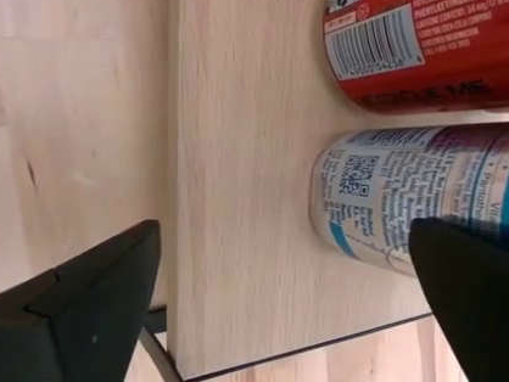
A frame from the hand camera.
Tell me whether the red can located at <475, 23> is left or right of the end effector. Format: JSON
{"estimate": "right"}
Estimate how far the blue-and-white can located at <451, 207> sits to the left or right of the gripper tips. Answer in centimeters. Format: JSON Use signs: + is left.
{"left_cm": -4.0}
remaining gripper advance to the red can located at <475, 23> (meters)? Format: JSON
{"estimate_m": 0.007}
